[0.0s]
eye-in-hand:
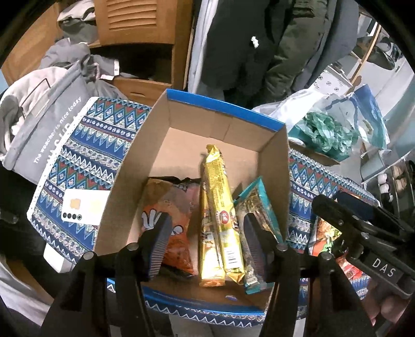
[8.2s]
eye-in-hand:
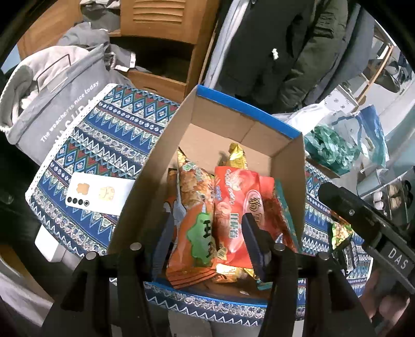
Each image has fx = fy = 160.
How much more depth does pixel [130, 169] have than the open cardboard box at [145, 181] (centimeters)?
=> 9.5 cm.
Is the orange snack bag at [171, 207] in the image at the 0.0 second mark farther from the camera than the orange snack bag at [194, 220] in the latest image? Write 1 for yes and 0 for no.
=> 1
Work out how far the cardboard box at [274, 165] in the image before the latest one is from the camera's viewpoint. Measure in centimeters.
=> 25.8 cm.
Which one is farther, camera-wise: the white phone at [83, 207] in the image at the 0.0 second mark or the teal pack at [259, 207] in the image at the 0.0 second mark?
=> The white phone.
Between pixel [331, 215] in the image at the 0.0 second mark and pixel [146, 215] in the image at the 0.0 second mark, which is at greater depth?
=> Pixel [146, 215] in the image at the 0.0 second mark.
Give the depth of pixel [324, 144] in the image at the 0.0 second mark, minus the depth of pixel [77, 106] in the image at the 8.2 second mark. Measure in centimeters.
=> 8.6 cm.
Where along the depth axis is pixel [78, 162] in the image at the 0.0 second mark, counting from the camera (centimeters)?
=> 28.2 cm.
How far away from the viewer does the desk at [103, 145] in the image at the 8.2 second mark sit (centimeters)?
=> 29.2 cm.
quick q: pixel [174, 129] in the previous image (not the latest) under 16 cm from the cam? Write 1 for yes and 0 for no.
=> 0
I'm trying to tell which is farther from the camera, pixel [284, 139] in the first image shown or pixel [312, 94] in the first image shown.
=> Pixel [312, 94] in the first image shown.
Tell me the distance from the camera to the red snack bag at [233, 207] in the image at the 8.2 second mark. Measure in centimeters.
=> 21.0 cm.
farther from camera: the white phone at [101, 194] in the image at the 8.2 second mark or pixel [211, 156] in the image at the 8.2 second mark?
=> Pixel [211, 156] in the image at the 8.2 second mark.
